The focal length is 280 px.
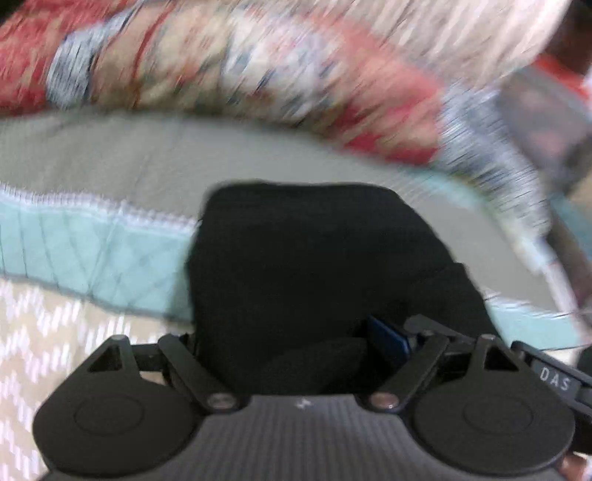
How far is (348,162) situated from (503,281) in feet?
0.932

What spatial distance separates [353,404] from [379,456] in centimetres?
1.8

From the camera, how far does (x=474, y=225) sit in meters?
0.392

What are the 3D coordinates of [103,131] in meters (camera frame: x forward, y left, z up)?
(0.221, 0.220, 0.135)

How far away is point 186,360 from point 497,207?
0.621m

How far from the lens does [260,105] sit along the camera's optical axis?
1.021 ft

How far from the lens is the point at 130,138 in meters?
0.228

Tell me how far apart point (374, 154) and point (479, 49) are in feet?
3.236

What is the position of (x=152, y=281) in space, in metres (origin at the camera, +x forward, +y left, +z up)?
(0.163, 0.099, -0.017)

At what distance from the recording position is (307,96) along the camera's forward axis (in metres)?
0.309

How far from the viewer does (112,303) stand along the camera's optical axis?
0.142 m

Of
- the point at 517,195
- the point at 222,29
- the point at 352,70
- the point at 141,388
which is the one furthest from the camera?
the point at 517,195

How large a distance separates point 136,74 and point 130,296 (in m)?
0.266

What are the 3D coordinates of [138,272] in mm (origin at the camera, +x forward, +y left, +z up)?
(162, 111, -12)

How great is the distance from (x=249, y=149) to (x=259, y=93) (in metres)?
0.081

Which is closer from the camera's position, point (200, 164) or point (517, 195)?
point (200, 164)

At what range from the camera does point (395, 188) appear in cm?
35.7

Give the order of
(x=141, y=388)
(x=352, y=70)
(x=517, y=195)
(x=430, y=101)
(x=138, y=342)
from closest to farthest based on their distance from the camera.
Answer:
1. (x=141, y=388)
2. (x=138, y=342)
3. (x=352, y=70)
4. (x=430, y=101)
5. (x=517, y=195)

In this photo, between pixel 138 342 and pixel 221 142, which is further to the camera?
pixel 221 142

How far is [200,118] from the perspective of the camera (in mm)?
292

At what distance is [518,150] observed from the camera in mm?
529

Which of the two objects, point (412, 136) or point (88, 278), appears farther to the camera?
point (412, 136)

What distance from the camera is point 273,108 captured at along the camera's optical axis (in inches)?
12.55
